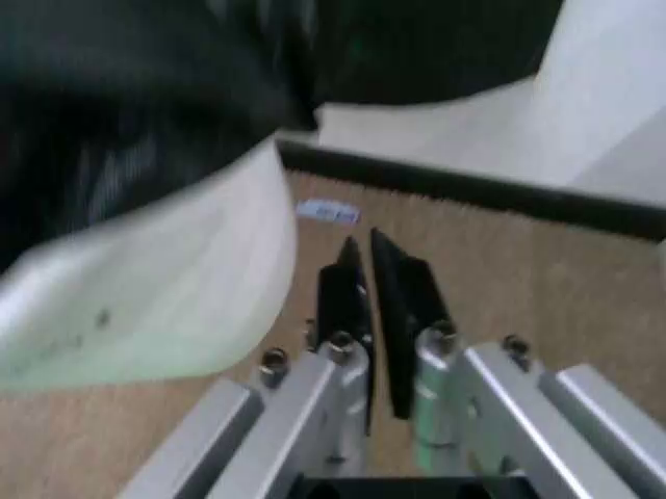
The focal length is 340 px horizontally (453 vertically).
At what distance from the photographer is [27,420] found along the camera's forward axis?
0.488 m

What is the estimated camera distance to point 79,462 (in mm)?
456

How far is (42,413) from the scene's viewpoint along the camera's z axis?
19.24 inches

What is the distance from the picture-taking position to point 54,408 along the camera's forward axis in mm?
488

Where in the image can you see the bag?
(136, 94)

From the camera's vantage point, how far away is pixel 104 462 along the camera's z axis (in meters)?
0.451

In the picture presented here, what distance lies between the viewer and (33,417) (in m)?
0.489

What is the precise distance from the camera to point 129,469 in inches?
17.35

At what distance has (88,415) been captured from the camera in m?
0.476
